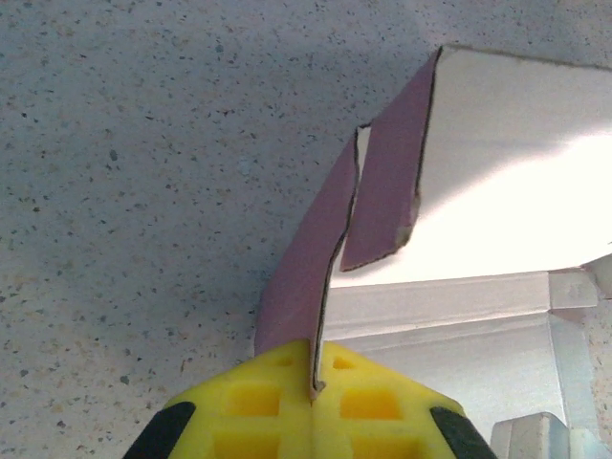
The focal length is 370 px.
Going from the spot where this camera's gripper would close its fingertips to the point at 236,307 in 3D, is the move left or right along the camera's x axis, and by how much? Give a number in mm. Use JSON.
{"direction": "left", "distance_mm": 36}

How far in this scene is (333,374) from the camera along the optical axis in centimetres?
7.4

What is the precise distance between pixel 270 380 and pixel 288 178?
0.488ft

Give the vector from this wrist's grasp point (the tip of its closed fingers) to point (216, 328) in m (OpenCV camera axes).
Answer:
(-0.045, 0.014, 0.088)

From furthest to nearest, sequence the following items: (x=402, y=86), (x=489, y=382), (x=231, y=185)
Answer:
(x=402, y=86) → (x=489, y=382) → (x=231, y=185)

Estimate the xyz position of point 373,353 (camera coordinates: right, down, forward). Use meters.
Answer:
(0.037, 0.068, 0.203)

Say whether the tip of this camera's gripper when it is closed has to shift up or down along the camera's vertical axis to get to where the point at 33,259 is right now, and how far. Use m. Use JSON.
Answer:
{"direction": "up", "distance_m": 0.021}

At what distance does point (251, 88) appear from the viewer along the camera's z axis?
8.34 inches

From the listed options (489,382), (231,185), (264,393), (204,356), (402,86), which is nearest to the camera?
(264,393)

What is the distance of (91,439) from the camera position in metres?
0.156

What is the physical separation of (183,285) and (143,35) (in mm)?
134

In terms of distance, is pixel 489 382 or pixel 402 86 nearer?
pixel 489 382

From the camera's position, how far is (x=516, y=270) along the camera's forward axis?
0.780 ft

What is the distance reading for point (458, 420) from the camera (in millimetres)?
59

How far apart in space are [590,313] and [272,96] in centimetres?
27.0

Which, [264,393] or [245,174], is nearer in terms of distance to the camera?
[264,393]

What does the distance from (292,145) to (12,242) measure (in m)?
0.141

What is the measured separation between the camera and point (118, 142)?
0.182 metres

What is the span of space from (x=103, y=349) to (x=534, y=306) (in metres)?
0.254

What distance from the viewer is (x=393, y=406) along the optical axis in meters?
0.068

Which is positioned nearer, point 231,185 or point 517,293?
point 231,185

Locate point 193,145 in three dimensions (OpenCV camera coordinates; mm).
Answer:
(-59, -44, 195)

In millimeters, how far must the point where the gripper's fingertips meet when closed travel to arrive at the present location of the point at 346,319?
108

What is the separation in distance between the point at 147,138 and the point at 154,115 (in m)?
0.013

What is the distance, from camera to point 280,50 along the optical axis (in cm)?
22.3

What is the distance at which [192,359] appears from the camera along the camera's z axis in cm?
17.5

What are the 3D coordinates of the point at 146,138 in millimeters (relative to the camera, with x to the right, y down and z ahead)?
(-81, -46, 187)
